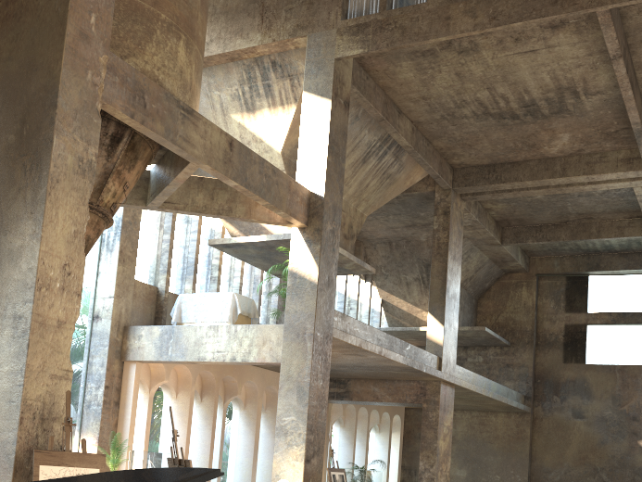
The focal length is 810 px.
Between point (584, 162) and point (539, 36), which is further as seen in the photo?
point (584, 162)

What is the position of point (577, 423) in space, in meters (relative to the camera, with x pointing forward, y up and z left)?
(27.51, -6.16, -8.68)

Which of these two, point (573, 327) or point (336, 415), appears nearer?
point (336, 415)

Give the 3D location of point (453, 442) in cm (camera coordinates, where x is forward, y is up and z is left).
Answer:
(2884, -721, -477)

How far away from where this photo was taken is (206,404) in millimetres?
18555

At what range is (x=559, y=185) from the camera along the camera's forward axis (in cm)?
2101

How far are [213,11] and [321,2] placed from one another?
2.46 m

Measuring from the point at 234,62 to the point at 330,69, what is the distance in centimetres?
251

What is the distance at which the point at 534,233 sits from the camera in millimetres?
25837

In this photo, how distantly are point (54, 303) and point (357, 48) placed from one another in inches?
350

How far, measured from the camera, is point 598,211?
24246 mm

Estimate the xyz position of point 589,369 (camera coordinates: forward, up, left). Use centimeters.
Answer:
(2785, -437, -910)

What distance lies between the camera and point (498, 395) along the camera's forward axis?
24.4 metres

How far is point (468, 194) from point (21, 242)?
51.8 ft

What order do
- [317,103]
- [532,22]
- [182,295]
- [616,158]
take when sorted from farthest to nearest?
[616,158]
[182,295]
[317,103]
[532,22]

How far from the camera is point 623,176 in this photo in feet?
65.5

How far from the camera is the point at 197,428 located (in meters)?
18.5

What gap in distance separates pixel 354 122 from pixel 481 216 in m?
7.48

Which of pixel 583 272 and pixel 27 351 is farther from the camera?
pixel 583 272

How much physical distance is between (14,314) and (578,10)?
9.87 m

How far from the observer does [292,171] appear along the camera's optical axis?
17.5 meters

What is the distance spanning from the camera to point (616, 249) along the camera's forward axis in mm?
27877

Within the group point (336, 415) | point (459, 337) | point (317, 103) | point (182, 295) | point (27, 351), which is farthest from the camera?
point (459, 337)
